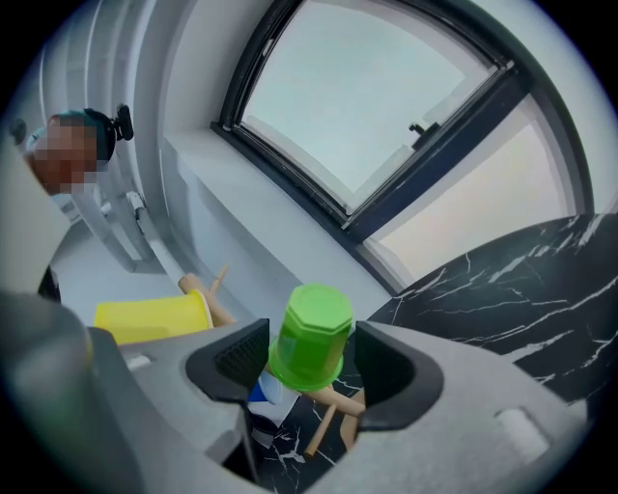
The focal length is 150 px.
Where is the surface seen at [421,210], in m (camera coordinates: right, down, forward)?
(0.396, -0.131, 0.440)

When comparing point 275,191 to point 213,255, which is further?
point 213,255

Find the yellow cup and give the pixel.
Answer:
[154,314]

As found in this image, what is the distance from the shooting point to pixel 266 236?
0.402 meters

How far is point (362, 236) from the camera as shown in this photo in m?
0.552

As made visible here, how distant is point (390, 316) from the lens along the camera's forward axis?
1.051 feet

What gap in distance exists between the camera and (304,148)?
1.780ft

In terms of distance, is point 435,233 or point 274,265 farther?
point 435,233

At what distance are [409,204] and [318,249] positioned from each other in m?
0.340

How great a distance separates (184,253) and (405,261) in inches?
58.34

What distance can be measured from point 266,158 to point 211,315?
61.7 centimetres

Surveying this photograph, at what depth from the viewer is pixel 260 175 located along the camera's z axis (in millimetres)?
541

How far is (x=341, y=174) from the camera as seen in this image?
1.772ft

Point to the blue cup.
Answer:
(262, 391)

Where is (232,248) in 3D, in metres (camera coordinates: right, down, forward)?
(-0.301, 0.004, 0.521)

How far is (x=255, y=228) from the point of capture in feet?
1.305

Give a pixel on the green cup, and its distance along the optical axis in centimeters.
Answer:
(311, 338), 8.0 centimeters

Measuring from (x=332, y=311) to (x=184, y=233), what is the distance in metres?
1.125

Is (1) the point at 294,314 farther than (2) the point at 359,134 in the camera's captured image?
No

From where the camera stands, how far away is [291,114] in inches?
18.77
